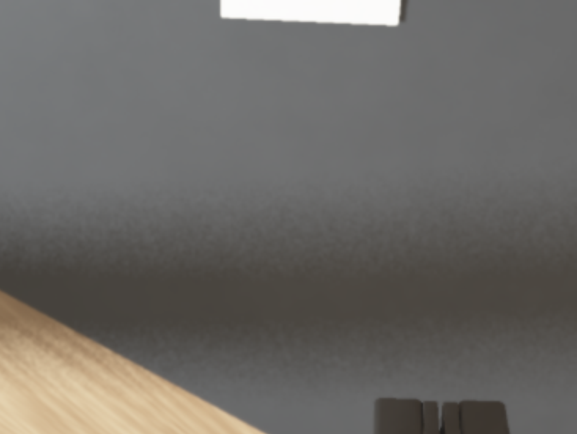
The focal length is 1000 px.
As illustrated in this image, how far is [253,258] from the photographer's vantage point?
0.43m

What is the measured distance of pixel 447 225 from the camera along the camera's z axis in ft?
1.40

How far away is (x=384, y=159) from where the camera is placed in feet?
1.34

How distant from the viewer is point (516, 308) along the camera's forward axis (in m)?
0.45

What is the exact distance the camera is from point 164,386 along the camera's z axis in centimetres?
47.0

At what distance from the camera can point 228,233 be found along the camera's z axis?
1.397 ft
